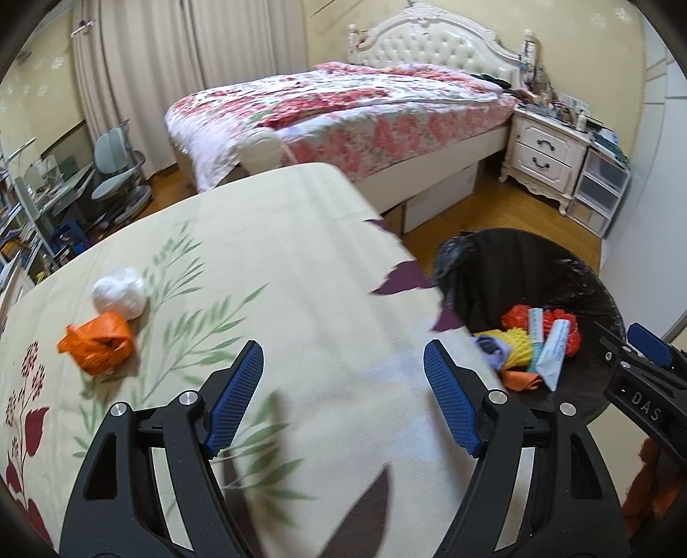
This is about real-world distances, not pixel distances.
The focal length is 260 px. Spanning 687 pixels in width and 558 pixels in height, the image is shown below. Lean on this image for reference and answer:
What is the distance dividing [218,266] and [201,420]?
15.3 cm

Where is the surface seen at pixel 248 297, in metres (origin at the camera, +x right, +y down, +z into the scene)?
(-0.066, 0.014, 0.172)

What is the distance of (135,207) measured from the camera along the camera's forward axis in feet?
5.371

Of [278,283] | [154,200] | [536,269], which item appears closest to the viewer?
[278,283]

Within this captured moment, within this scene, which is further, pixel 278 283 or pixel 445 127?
pixel 445 127

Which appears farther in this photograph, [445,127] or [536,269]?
[445,127]

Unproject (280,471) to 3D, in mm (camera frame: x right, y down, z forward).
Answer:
(-31, 92, 98)

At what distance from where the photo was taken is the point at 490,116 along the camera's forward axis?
103.2 cm

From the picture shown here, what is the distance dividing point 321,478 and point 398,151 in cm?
85.6

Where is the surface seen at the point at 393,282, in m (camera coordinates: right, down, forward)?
(0.033, 0.003, 0.177)

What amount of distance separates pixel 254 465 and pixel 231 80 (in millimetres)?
3091

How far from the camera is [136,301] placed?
0.499 feet

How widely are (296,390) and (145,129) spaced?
9.533ft

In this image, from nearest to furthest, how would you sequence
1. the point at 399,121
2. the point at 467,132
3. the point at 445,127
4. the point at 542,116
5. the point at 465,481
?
the point at 465,481
the point at 399,121
the point at 445,127
the point at 467,132
the point at 542,116

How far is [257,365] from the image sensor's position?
0.108 metres

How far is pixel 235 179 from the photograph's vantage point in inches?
20.59

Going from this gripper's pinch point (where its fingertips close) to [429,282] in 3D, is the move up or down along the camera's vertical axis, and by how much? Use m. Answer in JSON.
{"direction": "up", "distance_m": 0.031}

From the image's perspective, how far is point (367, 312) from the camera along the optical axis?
0.528 feet

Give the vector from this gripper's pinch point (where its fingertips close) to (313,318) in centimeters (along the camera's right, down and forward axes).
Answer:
(-1.9, -1.0, 2.9)

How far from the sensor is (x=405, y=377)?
13.2cm

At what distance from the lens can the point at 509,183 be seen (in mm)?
1533

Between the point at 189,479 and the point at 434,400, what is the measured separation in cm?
11.7

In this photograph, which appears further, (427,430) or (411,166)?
(411,166)

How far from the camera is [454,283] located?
0.849 ft

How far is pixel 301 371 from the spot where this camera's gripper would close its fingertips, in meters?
0.029

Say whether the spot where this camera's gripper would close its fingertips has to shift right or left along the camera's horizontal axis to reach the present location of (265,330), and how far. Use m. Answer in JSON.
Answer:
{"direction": "left", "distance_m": 0.048}

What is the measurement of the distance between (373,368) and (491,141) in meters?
1.589
